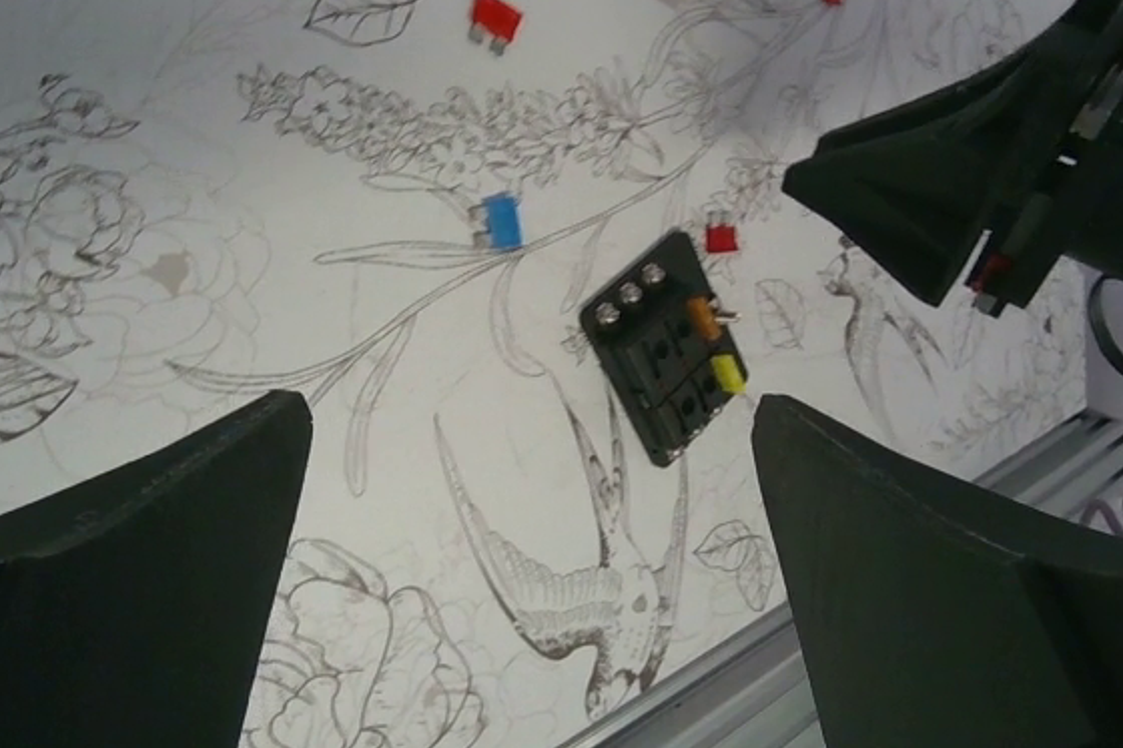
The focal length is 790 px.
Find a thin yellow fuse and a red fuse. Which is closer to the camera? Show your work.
Thin yellow fuse: pixel (726, 369), depth ≈ 33.9 cm
Red fuse: pixel (494, 19), depth ≈ 29.2 cm
Compare the depths: 29.2 < 33.9
Closer: red fuse
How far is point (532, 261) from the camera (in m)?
0.31
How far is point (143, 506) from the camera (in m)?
0.09
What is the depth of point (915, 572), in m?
0.09
